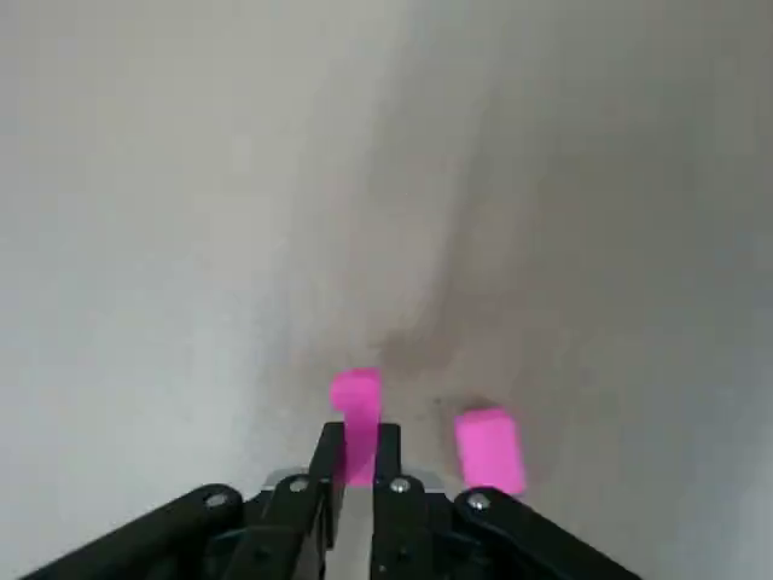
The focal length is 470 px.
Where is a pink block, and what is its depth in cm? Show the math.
Position in the image: (487, 431)
Edges: (460, 458), (520, 448)
Size in pixels = √((520 − 460)² + (458 − 448)²) = 61 px
True size ≈ 2.5 cm
Distance = focal length × true size / size in pixels = 470 × 2.5 / 61 = 19.3 cm
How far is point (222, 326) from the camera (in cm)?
20.5
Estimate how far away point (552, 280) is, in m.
0.198
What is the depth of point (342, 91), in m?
0.194
